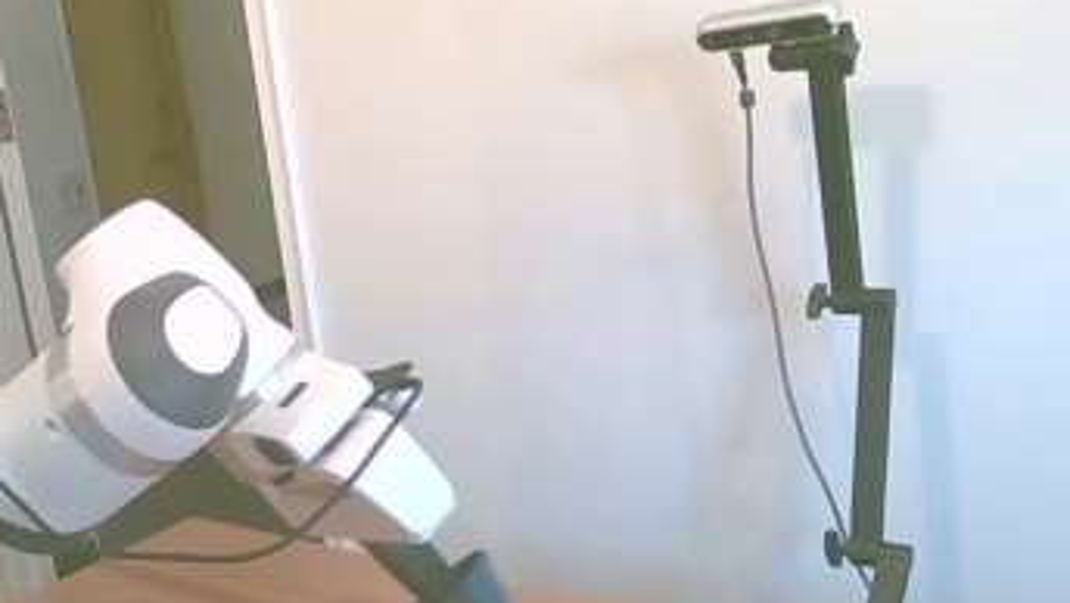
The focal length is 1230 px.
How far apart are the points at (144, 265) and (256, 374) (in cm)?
9.2
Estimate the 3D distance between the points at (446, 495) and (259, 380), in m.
0.129
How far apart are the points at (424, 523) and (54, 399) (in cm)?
21.6
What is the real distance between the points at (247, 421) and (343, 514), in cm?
8.9
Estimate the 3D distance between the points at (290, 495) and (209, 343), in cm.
18.8
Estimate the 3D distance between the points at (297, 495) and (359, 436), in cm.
12.4
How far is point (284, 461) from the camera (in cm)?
70.9
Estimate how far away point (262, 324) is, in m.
0.739
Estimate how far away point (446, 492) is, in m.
0.703
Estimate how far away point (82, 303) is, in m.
0.669
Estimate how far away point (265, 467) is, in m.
0.730
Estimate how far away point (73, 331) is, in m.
0.654
